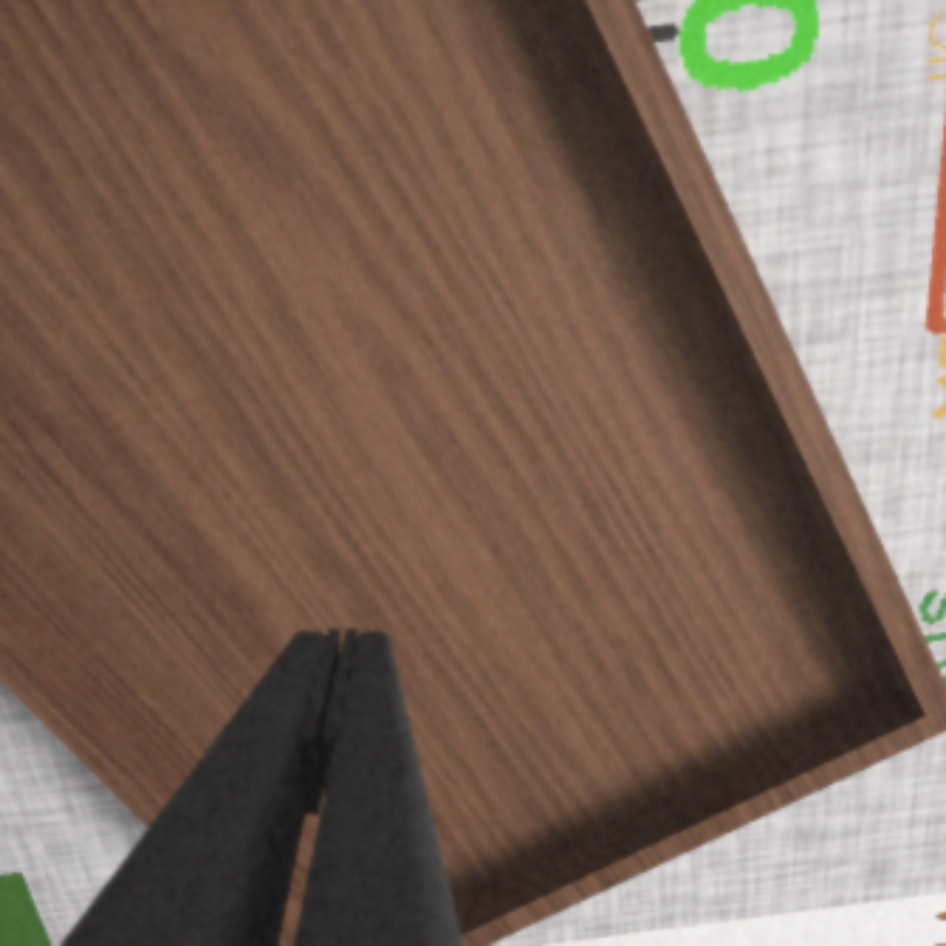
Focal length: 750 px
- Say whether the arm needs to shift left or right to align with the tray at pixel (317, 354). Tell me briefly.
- Left for the tray.
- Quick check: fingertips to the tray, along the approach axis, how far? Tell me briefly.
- 6.1 centimeters in the pointing direction.
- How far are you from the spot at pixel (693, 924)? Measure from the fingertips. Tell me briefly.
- 17.8 centimeters, roughly.
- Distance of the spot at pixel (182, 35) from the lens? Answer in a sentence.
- It's 13.0 centimeters away.
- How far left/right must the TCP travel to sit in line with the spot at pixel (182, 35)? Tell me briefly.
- 3.2 centimeters to the left, approximately.
